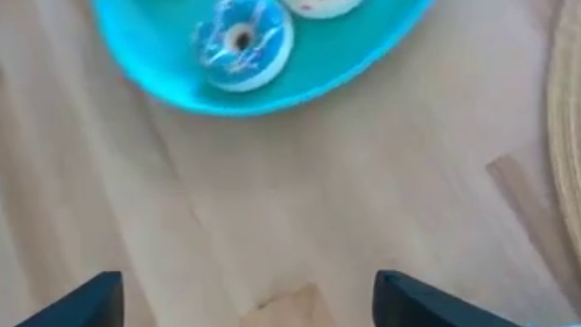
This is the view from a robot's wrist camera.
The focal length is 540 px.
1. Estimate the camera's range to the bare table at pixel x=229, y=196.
27.2 cm
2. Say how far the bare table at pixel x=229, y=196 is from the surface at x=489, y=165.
11.9 cm
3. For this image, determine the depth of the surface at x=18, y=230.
31.6 cm
